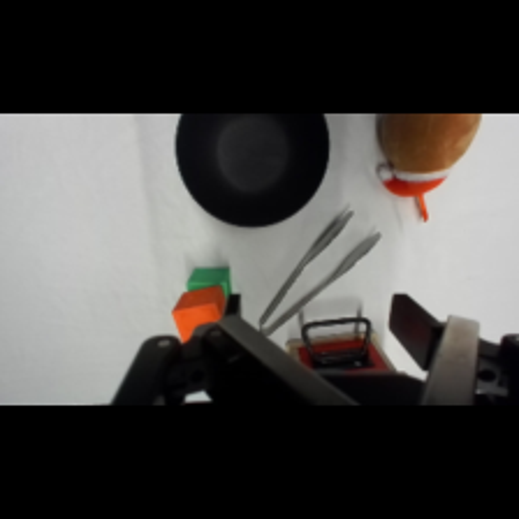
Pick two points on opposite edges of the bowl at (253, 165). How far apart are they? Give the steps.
Actual span ≈ 16.9 cm
Edge pixels: (179, 170), (325, 170)
Span in pixels = 325 - 179 = 146 px
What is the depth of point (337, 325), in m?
0.46
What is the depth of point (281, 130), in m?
0.36
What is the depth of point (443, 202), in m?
0.39
